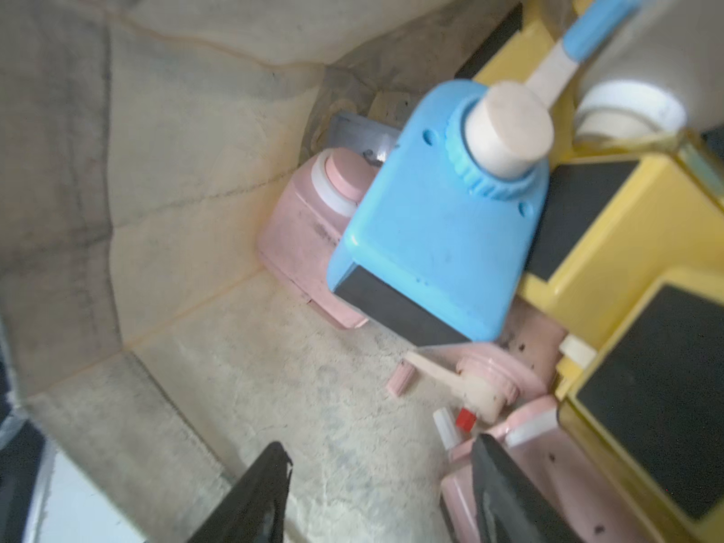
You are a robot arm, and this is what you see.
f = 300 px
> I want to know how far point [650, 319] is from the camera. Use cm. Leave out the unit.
10.3
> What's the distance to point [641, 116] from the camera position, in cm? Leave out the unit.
11.6
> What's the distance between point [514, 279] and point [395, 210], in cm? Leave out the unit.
4.8
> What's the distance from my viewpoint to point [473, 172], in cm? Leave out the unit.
10.9
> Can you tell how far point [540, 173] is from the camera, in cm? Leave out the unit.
12.1
